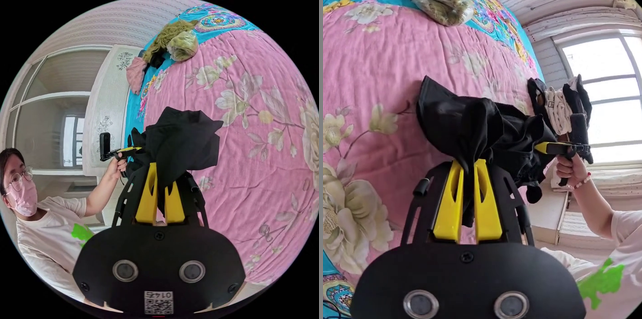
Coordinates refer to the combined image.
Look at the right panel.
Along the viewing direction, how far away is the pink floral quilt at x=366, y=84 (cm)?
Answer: 12.4 cm
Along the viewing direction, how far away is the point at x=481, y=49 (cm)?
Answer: 35.5 cm
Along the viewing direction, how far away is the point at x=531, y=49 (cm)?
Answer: 98.8 cm
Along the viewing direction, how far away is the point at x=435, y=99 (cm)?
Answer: 21.8 cm
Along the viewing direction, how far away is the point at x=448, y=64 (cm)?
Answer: 24.9 cm
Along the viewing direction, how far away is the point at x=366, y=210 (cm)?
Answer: 12.9 cm
